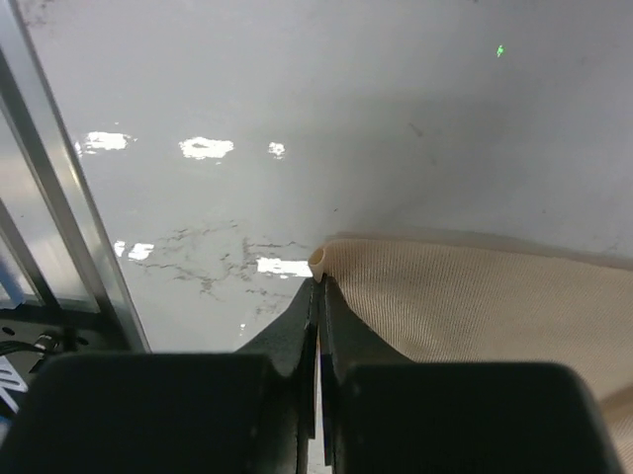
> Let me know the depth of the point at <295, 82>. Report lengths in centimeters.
11.3 cm
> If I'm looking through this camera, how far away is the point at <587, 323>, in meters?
0.146 m
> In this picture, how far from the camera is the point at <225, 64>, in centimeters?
11.2 cm
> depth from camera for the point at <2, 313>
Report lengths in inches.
7.6 in
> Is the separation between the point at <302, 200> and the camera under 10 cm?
No
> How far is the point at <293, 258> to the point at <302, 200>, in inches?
1.1 in
